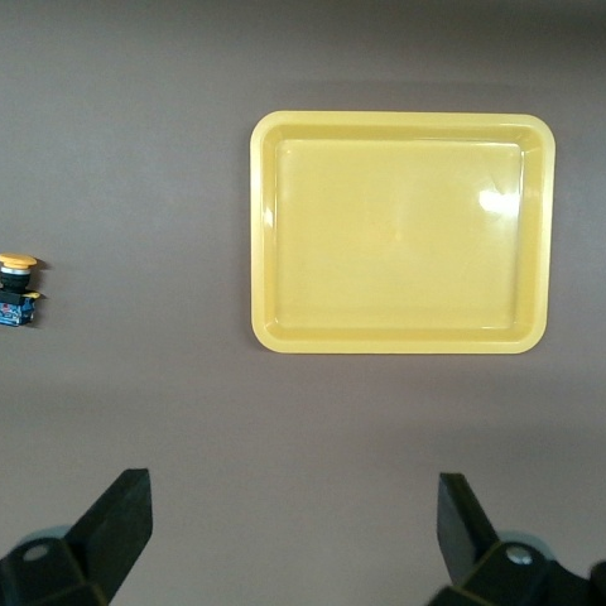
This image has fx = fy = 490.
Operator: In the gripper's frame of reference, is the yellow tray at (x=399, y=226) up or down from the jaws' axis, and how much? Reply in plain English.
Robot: 4.1 inches up in the wrist view.
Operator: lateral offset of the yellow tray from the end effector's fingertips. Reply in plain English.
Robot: For the yellow tray: 3.7 inches to the right.
